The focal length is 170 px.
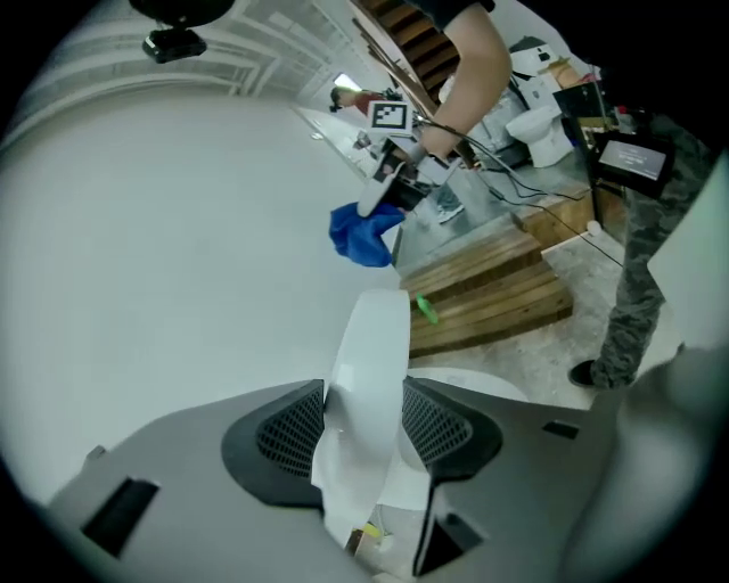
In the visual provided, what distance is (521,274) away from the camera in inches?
30.96

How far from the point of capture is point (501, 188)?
3.763ft

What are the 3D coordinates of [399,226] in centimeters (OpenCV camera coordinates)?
(45.5, -86.1, 208.8)

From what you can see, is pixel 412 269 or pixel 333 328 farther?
pixel 412 269

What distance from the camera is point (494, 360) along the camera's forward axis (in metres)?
0.713

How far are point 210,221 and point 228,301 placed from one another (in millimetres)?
357

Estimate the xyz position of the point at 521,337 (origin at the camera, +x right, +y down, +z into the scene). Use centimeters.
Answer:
(79.3, 22.5, 67.2)

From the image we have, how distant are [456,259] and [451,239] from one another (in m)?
0.175

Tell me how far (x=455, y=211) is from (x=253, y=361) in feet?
5.937

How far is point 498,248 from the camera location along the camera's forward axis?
3.014ft

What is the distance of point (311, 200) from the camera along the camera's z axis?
104.1cm

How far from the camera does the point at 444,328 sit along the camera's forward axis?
97.3 centimetres

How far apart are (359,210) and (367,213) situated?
1.4 cm

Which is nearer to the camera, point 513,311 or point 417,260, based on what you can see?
point 513,311

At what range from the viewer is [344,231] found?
27.8 cm

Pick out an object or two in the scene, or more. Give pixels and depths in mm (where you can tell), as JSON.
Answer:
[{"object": "lid", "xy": [373, 364]}, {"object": "cloth", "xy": [365, 235], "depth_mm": 270}]

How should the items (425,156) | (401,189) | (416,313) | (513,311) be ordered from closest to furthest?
(425,156), (401,189), (513,311), (416,313)

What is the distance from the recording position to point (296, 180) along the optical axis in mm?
1010
